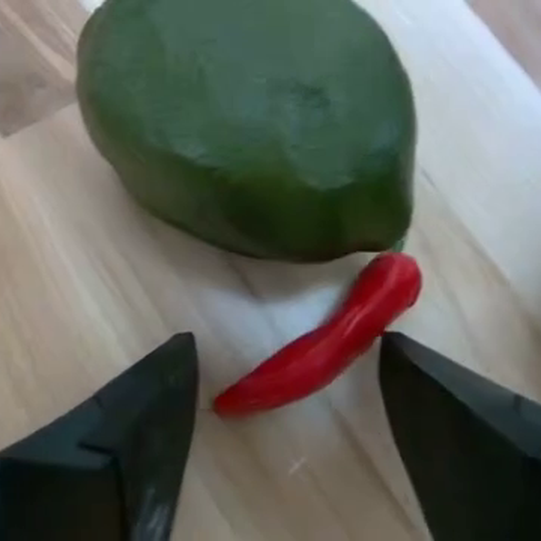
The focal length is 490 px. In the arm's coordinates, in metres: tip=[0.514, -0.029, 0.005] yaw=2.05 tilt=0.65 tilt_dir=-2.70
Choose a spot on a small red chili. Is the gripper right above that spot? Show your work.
Small red chili: at (323, 349)
Spot straight below the gripper: (291, 356)
Error right in the image ≈ 0.004 m
Error up in the image ≈ 0.000 m
Image right, in the arm's axes = (cos(yaw), sin(yaw)) = (cos(2.05), sin(2.05)) = (-0.461, 0.887)
Image up, in the arm's axes = (-sin(yaw), cos(yaw)) = (-0.887, -0.461)
Move = error right × image right + error up × image up = 0.004 × (-0.461, 0.887) + 0.000 × (-0.887, -0.461) = (-0.002, 0.004) m
Target = tip + move = (0.514, -0.029) + (-0.002, 0.004) = (0.512, -0.025) m
Length of the move = √((-0.002)² + 0.004²) = 0.004 m
Lined up (within 0.02 m)? 0.004 < 0.02, so yes
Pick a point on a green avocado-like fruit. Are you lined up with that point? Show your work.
Green avocado-like fruit: at (251, 122)
Spot straight below the gripper: (291, 356)
Error right in the image ≈ -0.012 m
Error up in the image ≈ 0.032 m
Image right, in the arm's axes = (cos(yaw), sin(yaw)) = (cos(2.05), sin(2.05)) = (-0.461, 0.887)
Image up, in the arm's axes = (-sin(yaw), cos(yaw)) = (-0.887, -0.461)
Move = error right × image right + error up × image up = -0.012 × (-0.461, 0.887) + 0.032 × (-0.887, -0.461) = (-0.023, -0.025) m
Target = tip + move = (0.514, -0.029) + (-0.023, -0.025) = (0.491, -0.054) m
Length of the move = √((-0.023)² + (-0.025)²) = 0.034 m
Lined up (within 0.02 m)? 0.034 ≥ 0.02, so no
